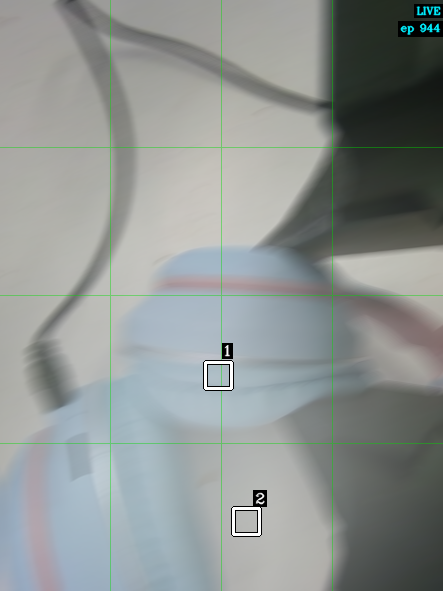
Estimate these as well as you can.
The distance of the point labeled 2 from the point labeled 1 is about 107 mm.
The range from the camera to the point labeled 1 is 100 mm.
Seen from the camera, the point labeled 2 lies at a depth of 167 mm.
